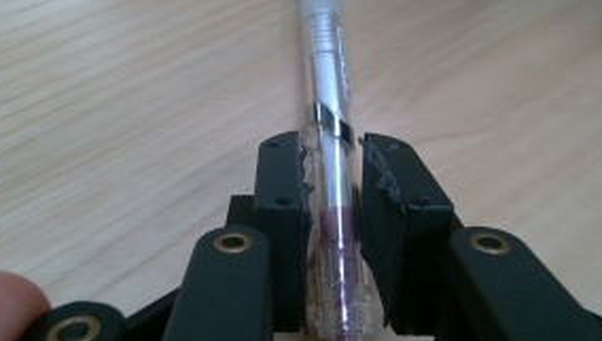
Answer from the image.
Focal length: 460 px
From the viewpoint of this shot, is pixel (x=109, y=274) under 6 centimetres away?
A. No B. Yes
A.
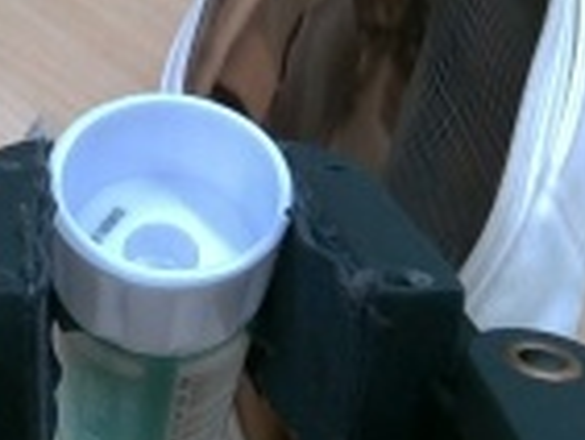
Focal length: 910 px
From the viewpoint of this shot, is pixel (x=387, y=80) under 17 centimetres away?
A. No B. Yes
A.
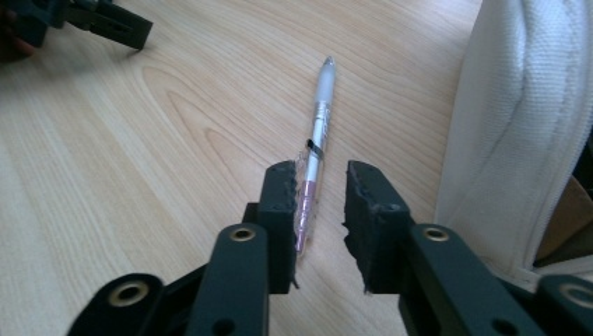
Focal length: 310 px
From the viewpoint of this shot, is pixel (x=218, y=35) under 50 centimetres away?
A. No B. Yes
B.
